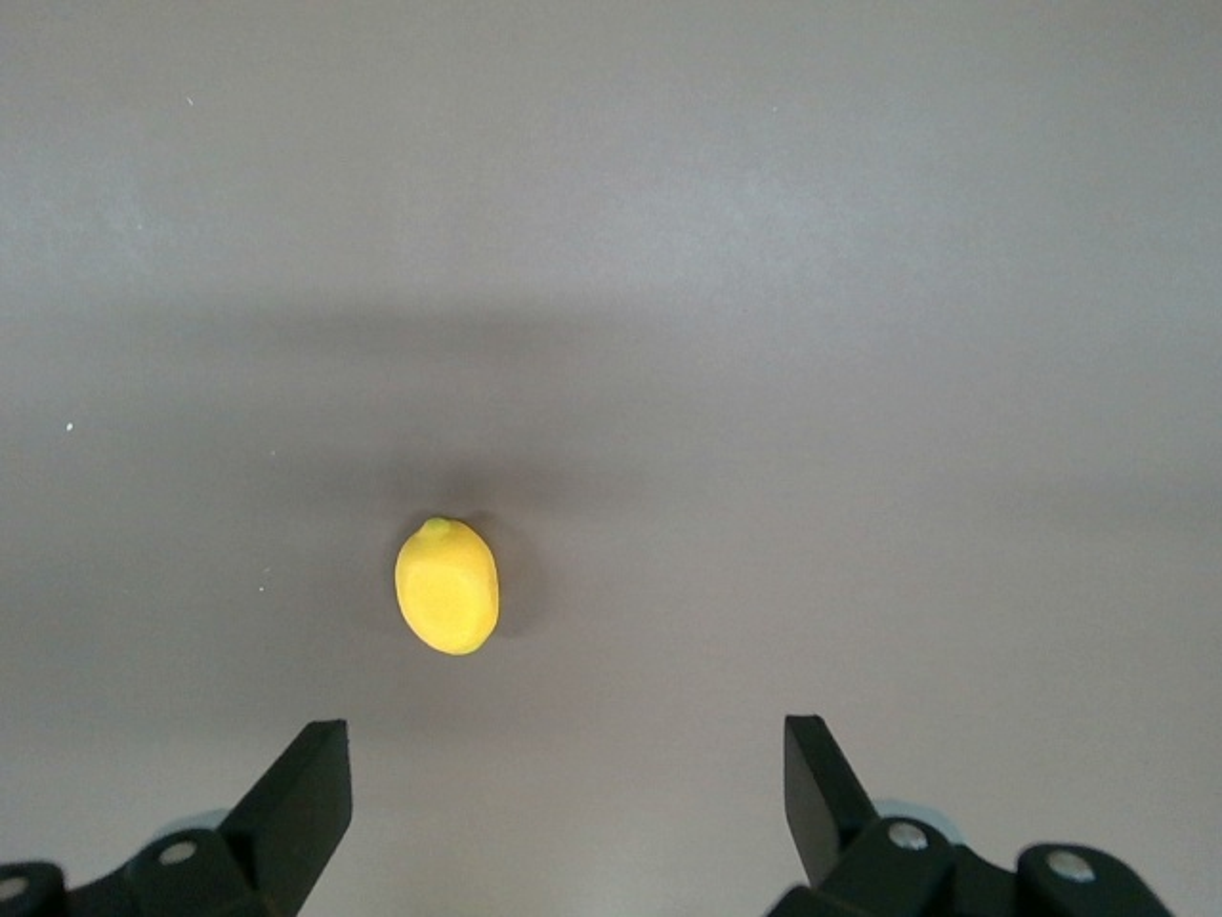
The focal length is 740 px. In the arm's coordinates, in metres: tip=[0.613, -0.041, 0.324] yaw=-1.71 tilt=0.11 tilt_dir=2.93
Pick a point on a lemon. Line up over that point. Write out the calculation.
Lemon: pixel (447, 591)
Spot straight below the gripper: (597, 440)
Error right in the picture ~ -0.092 m
Error up in the picture ~ -0.081 m
Picture right, in the arm's axes = (cos(yaw), sin(yaw)) = (cos(-1.71), sin(-1.71)) = (-0.139, -0.990)
Picture up, in the arm's axes = (-sin(yaw), cos(yaw)) = (0.990, -0.139)
Move = error right * picture right + error up * picture up = -0.092 * (-0.139, -0.990) + (-0.081) * (0.990, -0.139) = (-0.067, 0.102) m
Goal = tip + move = (0.613, -0.041) + (-0.067, 0.102) = (0.546, 0.061) m
Distance to move = sqrt((-0.067)**2 + 0.102**2) = 0.122 m
Lined up before the move (within 0.02 m)? 0.122 >= 0.02, so no
